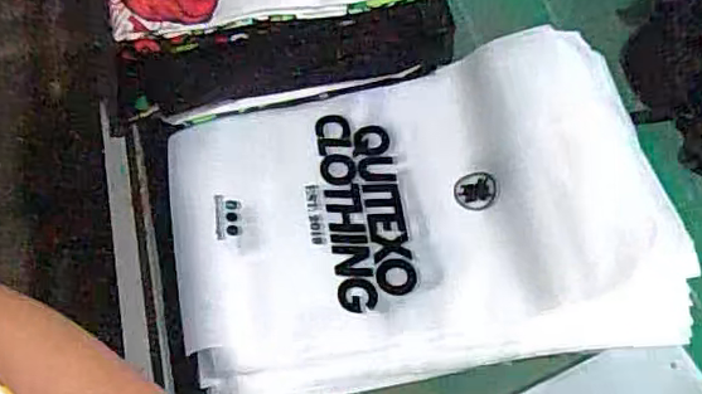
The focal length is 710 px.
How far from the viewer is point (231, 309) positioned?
56.0cm

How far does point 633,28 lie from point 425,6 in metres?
0.323

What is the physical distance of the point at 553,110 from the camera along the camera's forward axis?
0.656 m

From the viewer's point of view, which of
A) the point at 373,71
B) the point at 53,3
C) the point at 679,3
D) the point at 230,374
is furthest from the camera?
the point at 679,3

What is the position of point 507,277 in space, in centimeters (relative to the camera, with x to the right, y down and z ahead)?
(12.7, 6.6, 58.9)

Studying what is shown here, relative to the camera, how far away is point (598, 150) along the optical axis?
629 millimetres

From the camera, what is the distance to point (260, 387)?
0.549 meters

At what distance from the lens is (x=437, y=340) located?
1.847 feet

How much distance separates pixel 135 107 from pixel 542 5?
1.629ft

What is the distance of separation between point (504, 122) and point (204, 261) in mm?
294

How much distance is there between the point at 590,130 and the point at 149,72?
15.46 inches

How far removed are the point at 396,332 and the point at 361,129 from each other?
207 mm

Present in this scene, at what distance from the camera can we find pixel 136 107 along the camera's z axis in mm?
662

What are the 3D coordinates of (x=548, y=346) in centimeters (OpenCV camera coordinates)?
(15.4, 11.8, 56.4)

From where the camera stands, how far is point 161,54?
62.6 centimetres

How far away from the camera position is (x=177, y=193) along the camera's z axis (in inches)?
24.64

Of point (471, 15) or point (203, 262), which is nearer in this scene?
point (203, 262)

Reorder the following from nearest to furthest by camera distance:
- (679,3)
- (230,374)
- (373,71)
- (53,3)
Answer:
(230,374)
(53,3)
(373,71)
(679,3)

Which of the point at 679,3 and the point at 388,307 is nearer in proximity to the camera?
the point at 388,307

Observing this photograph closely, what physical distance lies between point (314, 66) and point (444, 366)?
0.958 feet

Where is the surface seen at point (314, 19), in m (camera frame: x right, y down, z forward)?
(-0.032, -0.150, 0.613)

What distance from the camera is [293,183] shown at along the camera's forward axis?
2.093ft

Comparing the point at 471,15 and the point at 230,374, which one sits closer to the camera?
the point at 230,374
